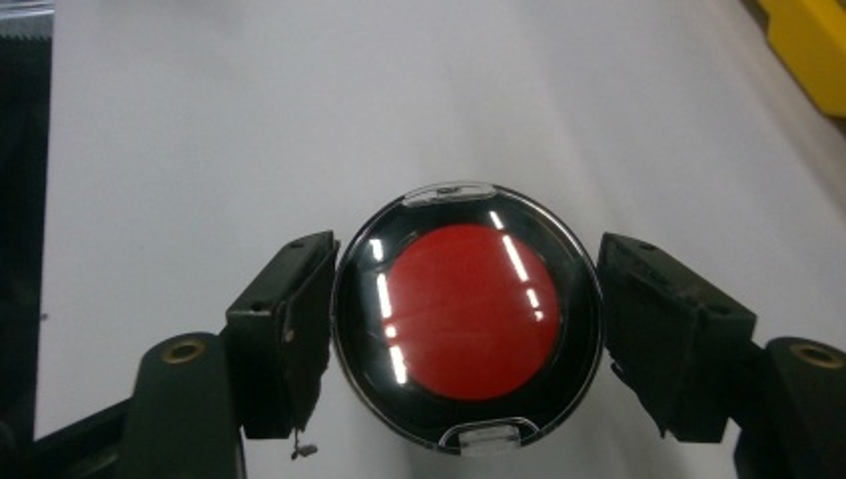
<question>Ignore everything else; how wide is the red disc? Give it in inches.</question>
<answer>1.3</answer>
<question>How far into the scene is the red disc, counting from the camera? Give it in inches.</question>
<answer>3.2</answer>
